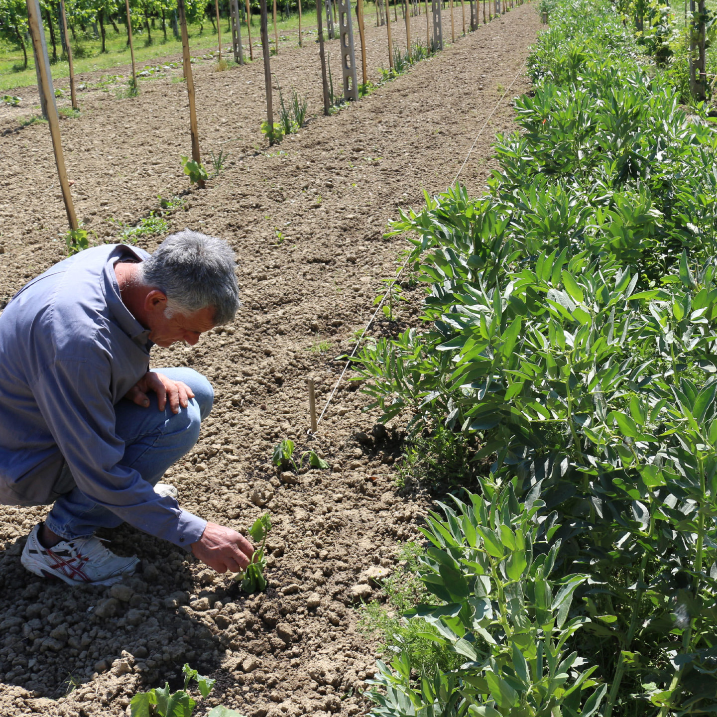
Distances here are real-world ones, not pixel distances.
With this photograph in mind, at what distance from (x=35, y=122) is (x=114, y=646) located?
925 cm

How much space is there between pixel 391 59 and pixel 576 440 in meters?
12.7

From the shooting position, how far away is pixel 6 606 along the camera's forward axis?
246 centimetres

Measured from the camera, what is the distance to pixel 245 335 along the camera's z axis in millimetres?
4312

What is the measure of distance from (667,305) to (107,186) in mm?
5981

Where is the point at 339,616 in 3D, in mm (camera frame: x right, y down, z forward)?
(-65, 902, 2447)

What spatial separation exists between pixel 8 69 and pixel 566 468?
71.6 feet

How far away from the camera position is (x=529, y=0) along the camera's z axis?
43.2 m

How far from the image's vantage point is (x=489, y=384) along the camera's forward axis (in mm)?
1856

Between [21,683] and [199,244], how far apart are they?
1.50m

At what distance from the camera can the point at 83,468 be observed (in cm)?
223

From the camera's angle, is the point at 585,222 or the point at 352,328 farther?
the point at 352,328

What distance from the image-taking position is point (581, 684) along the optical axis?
1.29 meters

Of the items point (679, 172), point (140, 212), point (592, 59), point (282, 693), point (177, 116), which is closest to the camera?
point (282, 693)

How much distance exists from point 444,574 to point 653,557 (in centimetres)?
63

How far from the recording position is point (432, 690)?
1.47m

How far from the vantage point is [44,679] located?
2.16 meters

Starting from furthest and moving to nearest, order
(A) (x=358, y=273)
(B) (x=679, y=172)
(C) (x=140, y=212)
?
(C) (x=140, y=212) → (A) (x=358, y=273) → (B) (x=679, y=172)

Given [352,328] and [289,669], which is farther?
[352,328]

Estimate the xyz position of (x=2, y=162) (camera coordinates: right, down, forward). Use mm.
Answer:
(-4001, -2209, 7863)

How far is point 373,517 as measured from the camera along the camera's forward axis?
9.44ft

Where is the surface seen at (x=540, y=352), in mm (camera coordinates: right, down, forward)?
(431, -15, 1652)
